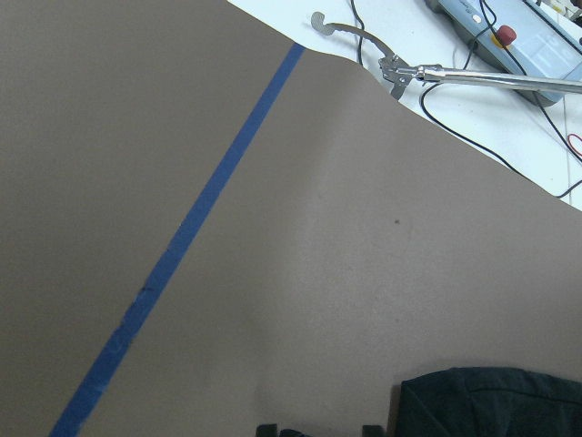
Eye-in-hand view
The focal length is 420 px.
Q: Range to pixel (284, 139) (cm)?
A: Roughly 29.3cm from the viewpoint.
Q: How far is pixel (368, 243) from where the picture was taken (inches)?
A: I'd say 11.0in.
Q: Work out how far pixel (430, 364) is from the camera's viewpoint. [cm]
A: Close to 25.5cm.
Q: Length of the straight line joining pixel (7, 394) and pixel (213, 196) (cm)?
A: ~13.7cm
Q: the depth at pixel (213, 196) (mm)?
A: That's 253mm.
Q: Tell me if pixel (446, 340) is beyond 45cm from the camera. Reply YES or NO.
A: NO
